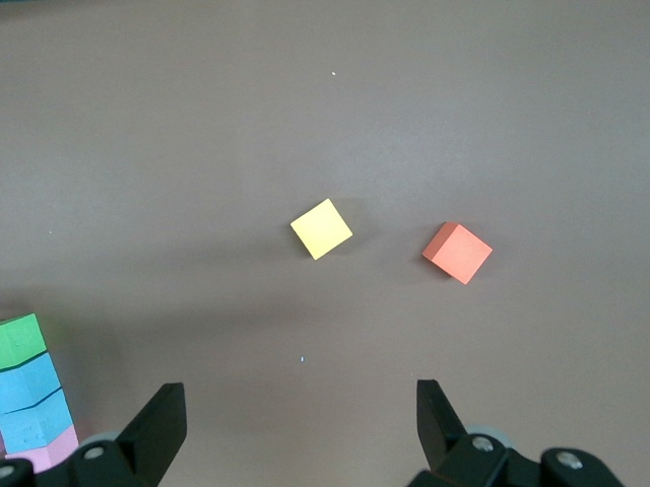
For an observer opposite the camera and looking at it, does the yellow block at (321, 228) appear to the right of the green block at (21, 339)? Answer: no
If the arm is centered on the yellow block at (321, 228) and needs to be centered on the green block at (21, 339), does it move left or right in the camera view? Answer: left
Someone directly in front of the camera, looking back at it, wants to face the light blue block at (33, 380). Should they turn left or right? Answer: right
